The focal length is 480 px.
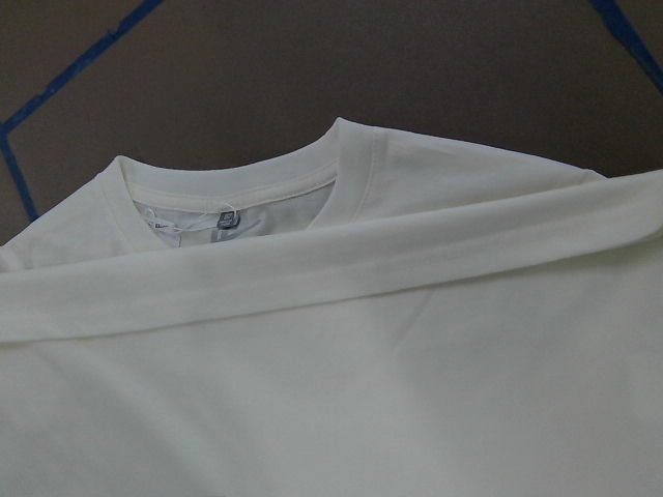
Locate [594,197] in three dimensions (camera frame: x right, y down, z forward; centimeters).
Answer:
(12.8, -2.4, 23.4)

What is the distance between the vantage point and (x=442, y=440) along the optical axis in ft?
0.890

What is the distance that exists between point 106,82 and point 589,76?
31.1 centimetres

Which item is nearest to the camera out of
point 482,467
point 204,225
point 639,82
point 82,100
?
point 639,82

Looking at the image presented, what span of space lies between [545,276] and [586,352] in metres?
0.044

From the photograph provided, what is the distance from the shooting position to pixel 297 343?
296 mm

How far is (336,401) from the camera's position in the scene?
290 mm

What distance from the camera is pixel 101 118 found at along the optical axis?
34.3 cm

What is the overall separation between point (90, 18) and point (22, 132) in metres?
0.102

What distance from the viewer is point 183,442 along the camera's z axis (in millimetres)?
316

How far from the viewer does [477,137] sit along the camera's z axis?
0.876 feet

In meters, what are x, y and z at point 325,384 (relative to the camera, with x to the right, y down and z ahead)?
(-0.004, 0.084, 0.291)

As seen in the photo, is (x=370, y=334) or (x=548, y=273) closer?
(x=548, y=273)

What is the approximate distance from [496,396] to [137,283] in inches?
9.24

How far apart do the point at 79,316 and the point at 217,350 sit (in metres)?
0.110

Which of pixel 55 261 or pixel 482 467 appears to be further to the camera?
pixel 55 261

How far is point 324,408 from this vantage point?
291mm

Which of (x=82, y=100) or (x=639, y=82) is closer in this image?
(x=639, y=82)

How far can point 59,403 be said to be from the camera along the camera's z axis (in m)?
0.351

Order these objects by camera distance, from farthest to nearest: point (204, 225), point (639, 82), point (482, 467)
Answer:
point (204, 225), point (482, 467), point (639, 82)

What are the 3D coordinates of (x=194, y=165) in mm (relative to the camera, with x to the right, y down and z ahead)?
(-92, -55, 320)

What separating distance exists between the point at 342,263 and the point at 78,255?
0.199m

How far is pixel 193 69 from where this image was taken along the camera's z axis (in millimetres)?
322
